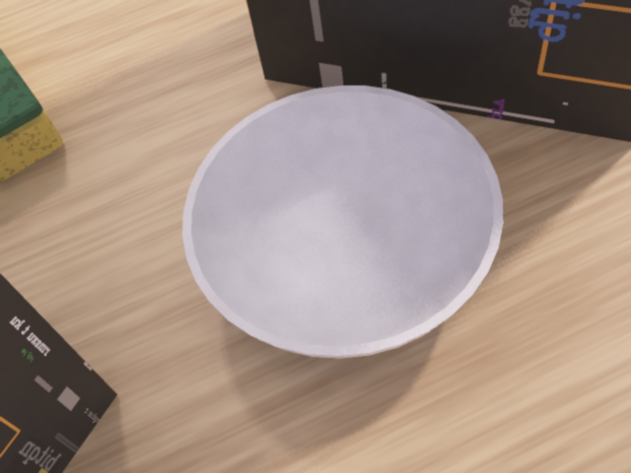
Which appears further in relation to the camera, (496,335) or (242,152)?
(242,152)

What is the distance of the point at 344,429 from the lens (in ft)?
0.809

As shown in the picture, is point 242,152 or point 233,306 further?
point 242,152

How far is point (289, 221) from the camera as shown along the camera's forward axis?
28.6 centimetres

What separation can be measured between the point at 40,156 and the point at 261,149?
0.100 meters

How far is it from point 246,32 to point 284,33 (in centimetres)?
5.1

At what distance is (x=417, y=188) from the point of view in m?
0.283

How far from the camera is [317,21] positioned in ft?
0.949

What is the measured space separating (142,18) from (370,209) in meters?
0.157

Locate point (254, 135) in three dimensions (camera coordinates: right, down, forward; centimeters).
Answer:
(-2.2, -3.7, 28.2)

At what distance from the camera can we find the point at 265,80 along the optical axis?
330mm

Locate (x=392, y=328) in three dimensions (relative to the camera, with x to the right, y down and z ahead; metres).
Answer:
(0.025, 0.030, 0.250)

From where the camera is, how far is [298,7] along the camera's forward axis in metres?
0.286

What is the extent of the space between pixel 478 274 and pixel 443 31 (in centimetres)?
9.4

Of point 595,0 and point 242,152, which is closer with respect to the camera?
point 595,0

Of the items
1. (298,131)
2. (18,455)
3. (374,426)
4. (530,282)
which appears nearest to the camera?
(18,455)

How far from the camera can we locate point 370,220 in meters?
0.282

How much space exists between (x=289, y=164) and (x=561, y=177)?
0.103m

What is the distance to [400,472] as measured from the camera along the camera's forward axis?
0.238 meters

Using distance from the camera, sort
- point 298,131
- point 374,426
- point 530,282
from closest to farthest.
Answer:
1. point 374,426
2. point 530,282
3. point 298,131

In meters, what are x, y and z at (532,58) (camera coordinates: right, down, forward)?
(0.077, -0.063, 0.271)

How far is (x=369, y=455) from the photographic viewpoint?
0.792 feet

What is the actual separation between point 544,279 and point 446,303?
0.045m
